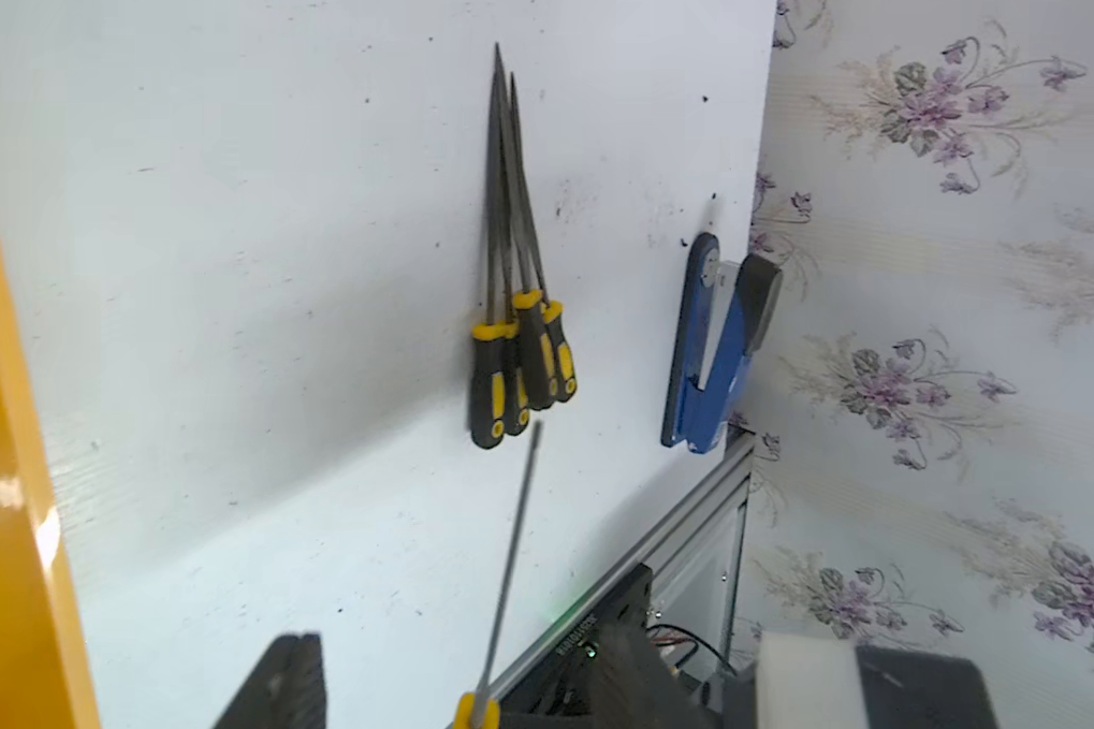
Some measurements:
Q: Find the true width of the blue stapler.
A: roughly 2.2 inches
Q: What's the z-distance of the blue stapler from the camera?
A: roughly 21.3 inches
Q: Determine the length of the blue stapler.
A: roughly 5.3 inches
